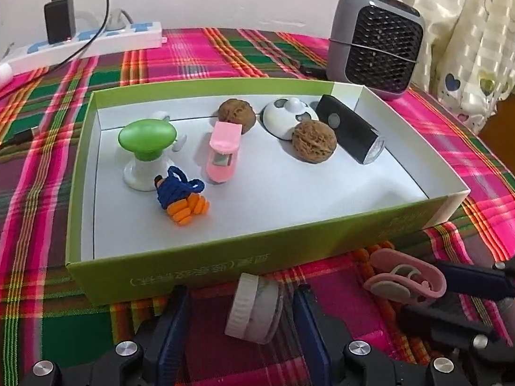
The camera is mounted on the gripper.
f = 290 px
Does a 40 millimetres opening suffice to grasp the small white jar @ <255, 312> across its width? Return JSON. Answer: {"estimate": true}
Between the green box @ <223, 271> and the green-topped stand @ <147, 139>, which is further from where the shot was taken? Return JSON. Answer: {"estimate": "green-topped stand"}
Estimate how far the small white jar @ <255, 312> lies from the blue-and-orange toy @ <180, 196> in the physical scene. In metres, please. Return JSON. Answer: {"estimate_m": 0.071}
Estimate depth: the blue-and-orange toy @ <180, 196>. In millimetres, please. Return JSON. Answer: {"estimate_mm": 143}
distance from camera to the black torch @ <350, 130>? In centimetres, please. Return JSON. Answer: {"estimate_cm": 20.7}
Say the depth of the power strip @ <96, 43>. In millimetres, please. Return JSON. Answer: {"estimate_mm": 302}
